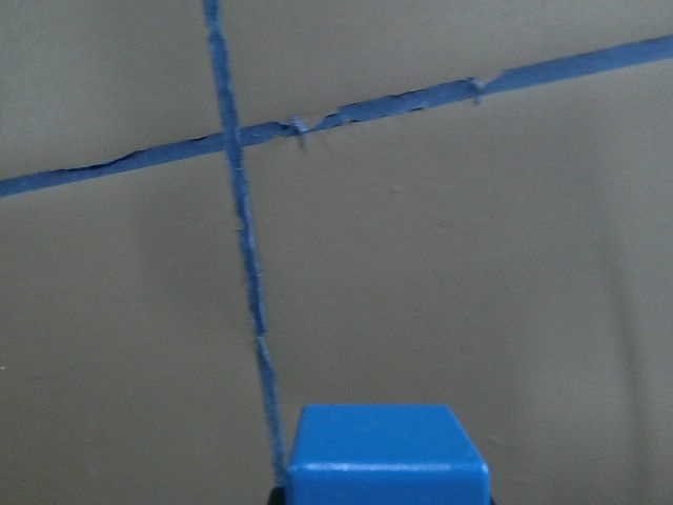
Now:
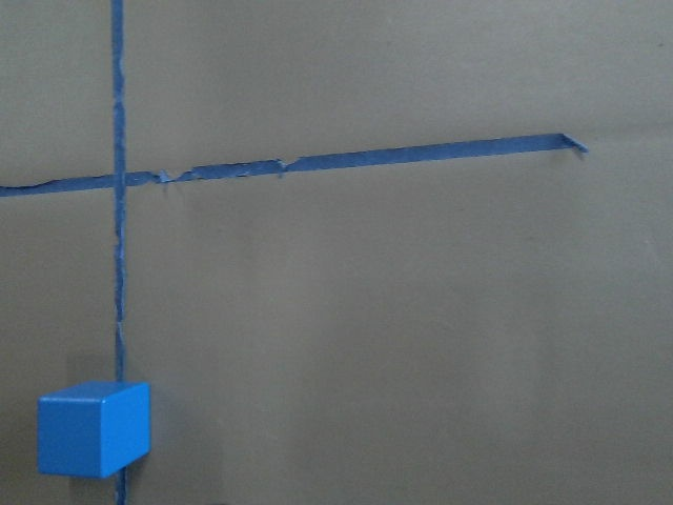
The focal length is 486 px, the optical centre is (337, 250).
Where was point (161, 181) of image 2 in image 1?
[294, 132]
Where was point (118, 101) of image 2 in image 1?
[214, 30]
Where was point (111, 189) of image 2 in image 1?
[222, 153]
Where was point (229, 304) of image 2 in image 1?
[420, 293]
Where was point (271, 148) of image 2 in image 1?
[458, 63]
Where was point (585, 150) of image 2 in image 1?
out of view
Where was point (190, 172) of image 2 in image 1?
[337, 114]
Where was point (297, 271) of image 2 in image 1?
[519, 235]
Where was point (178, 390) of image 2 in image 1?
hidden
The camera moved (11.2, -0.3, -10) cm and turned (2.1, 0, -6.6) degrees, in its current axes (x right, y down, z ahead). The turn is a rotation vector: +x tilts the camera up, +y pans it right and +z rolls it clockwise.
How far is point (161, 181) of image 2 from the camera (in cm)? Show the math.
In image 1: (294, 132)
Lens distortion: small
Without the rotation = (294, 132) rotated by (-2.1, 0, 6.6) degrees = (307, 147)
Shift in x = 307 - 161 = 146 px
Pixels from centre = 307 - 337 = -30 px
Depth = (focal length * move right - pixels from centre * move ahead) / shift = (486 * 11.2 - (-30) * (-10)) / 146 = (5443.2 - 300) / 146 = 5143.2 / 146 = 35.2 cm
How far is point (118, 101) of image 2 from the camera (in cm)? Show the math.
In image 1: (214, 30)
Lens distortion: small
Without the rotation = (214, 30) rotated by (-2.1, 0, 6.6) degrees = (241, 39)
Shift in x = 241 - 118 = 123 px
Pixels from centre = 241 - 337 = -96 px
Depth = (focal length * move right - pixels from centre * move ahead) / shift = (486 * 11.2 - (-96) * (-10)) / 123 = (5443.2 - 960) / 123 = 4483.2 / 123 = 36.4 cm
